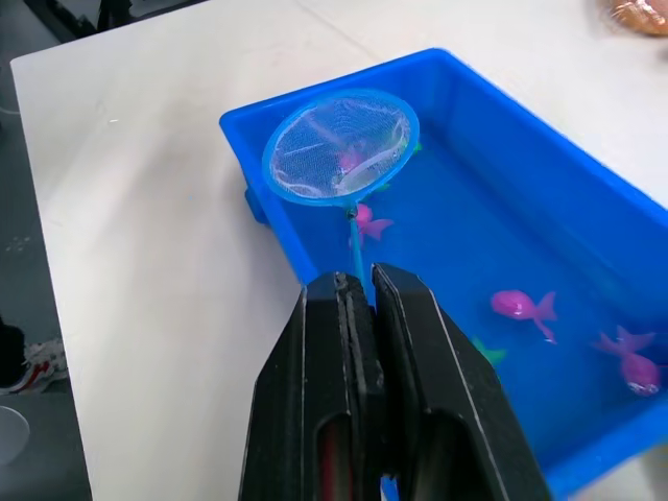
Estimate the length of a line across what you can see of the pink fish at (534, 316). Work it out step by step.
Real size ≈ 3.1 cm
Opposite edges: (505, 315), (557, 317)
Size in the image = √((557 - 505)² + (317 - 315)²) = 52 px
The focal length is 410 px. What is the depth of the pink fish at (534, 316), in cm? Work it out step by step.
Distance = focal length × real size / size in the image = 410 × 3.1 / 52 = 24.4 cm
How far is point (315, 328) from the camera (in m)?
0.066
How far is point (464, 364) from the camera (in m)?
0.061
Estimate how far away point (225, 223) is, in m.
0.320
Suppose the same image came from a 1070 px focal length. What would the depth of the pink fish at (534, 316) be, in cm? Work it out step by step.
Distance = focal length × real size / size in the image = 1070 × 3.1 / 52 = 63.8 cm
